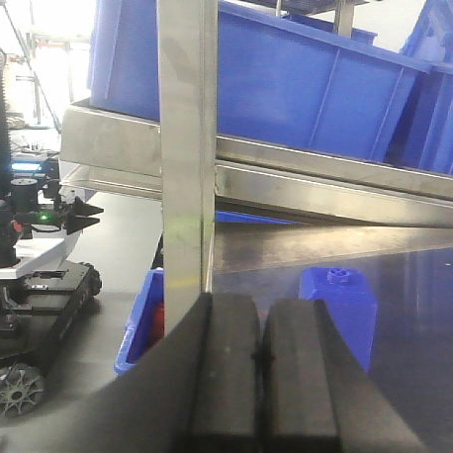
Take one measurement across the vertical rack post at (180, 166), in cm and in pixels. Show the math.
Physical size ~ 6.0 cm
Opposite edges: (162, 166), (214, 166)
Apparent size = 214 - 162 = 52 px
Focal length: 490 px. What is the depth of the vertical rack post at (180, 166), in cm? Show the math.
Depth = focal length * physical size / apparent size = 490 * 6.0 / 52 = 56.5 cm
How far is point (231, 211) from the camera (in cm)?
62.1
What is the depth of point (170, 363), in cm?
8.4
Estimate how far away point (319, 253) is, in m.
0.53
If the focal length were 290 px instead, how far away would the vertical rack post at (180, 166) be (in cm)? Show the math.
Depth = focal length * physical size / apparent size = 290 * 6.0 / 52 = 33.5 cm
